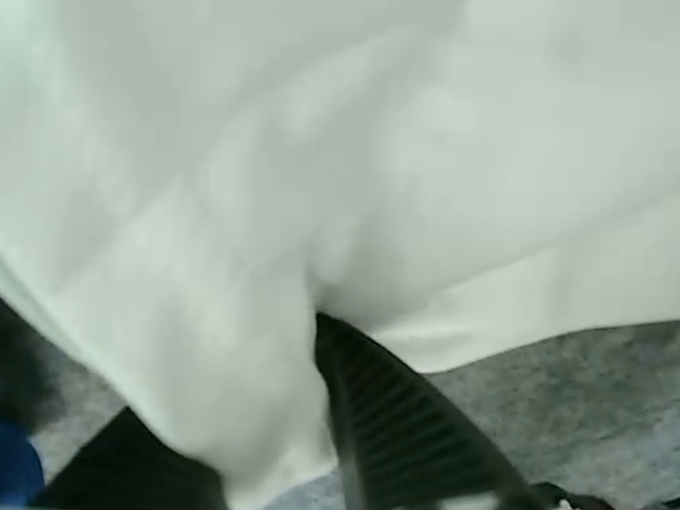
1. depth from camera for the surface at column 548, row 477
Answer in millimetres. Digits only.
184
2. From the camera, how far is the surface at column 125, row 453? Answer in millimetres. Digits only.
123
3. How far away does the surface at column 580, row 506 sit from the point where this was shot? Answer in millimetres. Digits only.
208
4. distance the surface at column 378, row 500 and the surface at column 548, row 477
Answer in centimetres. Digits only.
8.9
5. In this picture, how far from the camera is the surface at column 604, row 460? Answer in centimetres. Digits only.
18.5
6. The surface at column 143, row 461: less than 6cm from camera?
Nope
